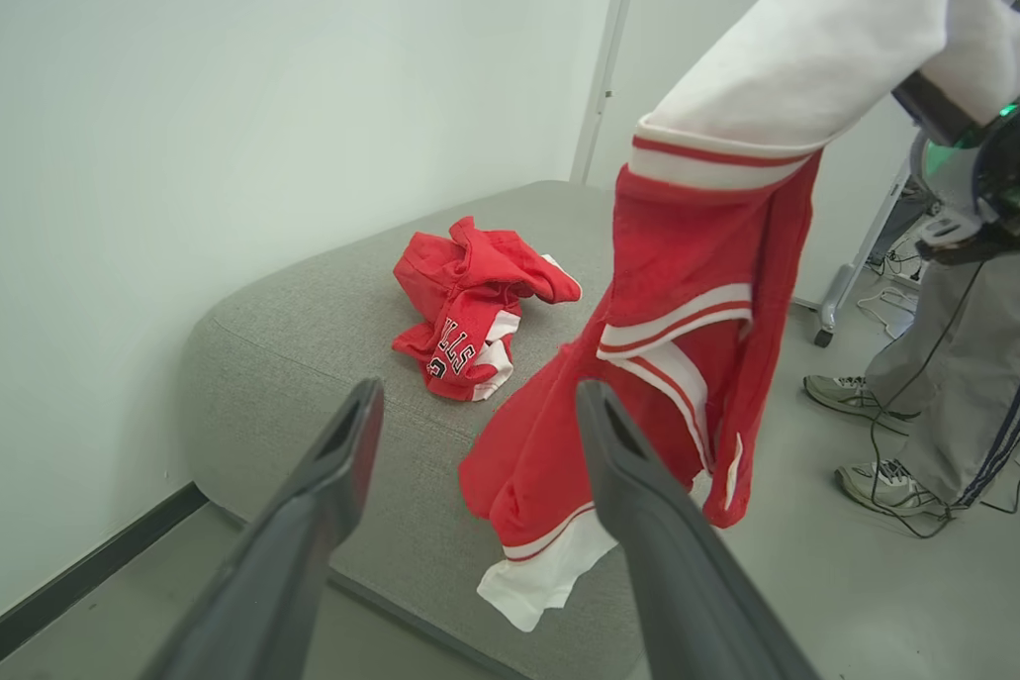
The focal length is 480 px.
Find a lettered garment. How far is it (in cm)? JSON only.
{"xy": [463, 308], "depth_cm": 40.0}
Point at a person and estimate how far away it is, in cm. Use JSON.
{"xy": [963, 396], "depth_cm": 77.6}
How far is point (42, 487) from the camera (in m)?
0.456
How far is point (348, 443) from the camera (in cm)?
9.3
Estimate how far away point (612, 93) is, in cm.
142.3
